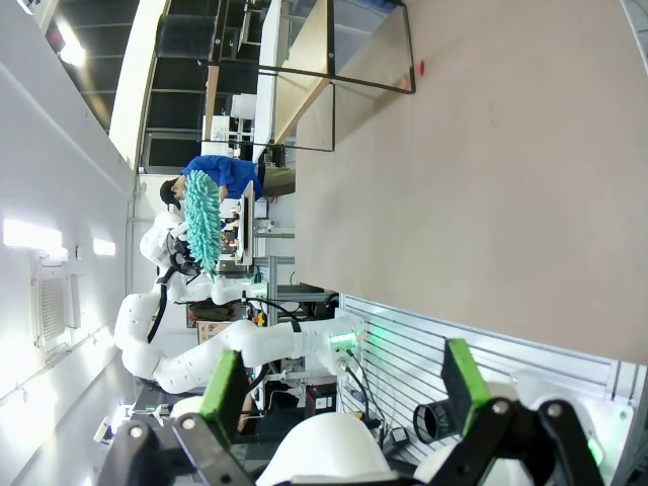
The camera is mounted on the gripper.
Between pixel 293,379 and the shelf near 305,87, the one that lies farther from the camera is pixel 293,379.
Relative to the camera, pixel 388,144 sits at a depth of 68 centimetres.
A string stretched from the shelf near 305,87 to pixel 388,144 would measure 19 centimetres.
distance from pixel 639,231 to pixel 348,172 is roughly 69 centimetres
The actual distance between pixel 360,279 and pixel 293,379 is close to 197 centimetres.
